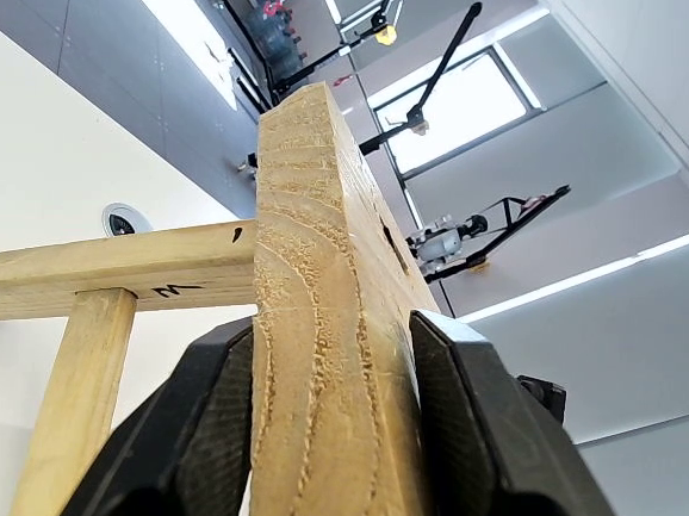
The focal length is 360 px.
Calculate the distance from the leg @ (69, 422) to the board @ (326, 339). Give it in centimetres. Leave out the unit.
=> 11.8
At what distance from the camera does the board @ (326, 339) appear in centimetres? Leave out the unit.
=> 7.3
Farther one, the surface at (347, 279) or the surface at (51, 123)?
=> surface at (51, 123)
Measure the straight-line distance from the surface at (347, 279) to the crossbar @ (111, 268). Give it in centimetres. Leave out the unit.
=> 10.7
